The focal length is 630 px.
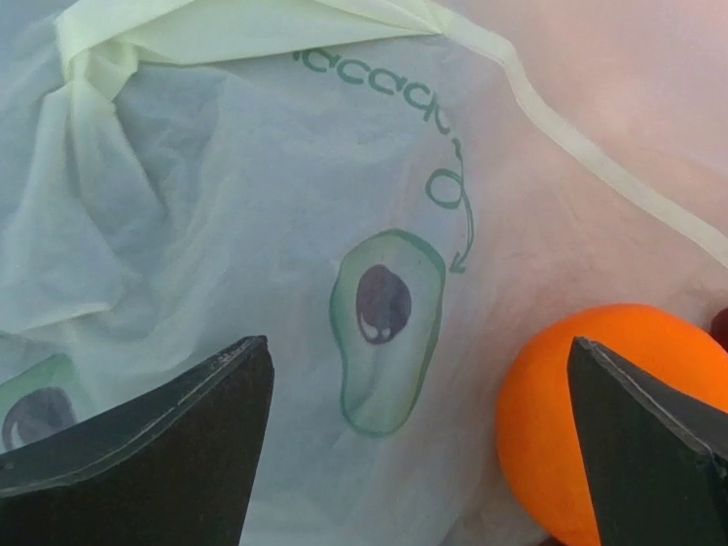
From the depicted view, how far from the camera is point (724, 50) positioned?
215 mm

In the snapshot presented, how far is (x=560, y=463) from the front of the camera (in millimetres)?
170

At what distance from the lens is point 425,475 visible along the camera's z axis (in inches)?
7.91

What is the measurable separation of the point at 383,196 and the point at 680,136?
11.1 centimetres

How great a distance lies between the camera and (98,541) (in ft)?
0.246

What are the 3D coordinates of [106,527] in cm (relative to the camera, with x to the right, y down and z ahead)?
(-3.0, 3.0, 7.6)

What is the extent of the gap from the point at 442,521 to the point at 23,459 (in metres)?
0.148

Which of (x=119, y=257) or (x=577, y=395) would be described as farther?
(x=119, y=257)

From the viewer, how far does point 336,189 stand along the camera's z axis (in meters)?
0.193

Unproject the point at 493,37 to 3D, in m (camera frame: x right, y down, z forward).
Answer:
(0.045, -0.081, 0.213)

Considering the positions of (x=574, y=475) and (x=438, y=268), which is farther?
(x=438, y=268)

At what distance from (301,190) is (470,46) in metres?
0.079

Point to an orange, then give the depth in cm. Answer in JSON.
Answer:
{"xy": [542, 421], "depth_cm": 17.6}

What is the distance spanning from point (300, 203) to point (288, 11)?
0.196ft

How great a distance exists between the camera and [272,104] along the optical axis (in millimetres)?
192

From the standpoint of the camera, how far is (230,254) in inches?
7.31

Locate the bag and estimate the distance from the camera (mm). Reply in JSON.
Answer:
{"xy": [246, 154], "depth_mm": 187}

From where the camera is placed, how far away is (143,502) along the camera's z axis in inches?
3.38
